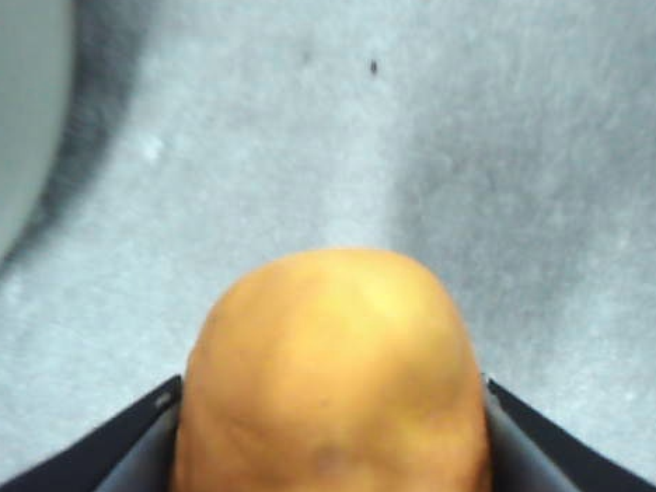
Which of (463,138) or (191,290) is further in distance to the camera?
(191,290)

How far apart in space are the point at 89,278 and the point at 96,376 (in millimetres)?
39

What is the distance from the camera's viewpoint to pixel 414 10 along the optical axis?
0.716 feet

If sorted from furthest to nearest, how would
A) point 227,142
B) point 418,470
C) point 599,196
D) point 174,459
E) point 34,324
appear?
1. point 34,324
2. point 227,142
3. point 599,196
4. point 174,459
5. point 418,470

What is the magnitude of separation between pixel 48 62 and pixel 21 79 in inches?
0.57

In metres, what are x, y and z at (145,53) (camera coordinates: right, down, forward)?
(-0.068, -0.072, 0.240)

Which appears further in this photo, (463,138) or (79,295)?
(79,295)

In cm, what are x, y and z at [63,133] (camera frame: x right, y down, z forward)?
(-10.3, -4.4, 24.9)

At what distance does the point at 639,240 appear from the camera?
20.6 centimetres

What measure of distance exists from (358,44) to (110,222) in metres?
0.115

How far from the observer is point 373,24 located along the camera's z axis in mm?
221

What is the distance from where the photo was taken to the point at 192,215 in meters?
0.239

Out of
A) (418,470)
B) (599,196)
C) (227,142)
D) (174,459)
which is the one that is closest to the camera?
(418,470)

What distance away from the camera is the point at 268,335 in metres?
0.094

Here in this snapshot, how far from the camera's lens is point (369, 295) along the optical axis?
3.86 inches

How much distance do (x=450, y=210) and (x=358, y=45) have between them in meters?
0.066

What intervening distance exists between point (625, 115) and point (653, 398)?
3.65 inches

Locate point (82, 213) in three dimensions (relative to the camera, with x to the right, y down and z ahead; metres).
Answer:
(-0.096, -0.013, 0.249)

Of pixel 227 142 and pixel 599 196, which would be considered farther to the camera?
pixel 227 142

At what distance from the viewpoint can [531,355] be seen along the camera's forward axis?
214 millimetres

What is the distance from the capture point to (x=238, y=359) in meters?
0.095

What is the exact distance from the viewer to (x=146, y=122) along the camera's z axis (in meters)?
0.241

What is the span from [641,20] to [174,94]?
0.161 meters
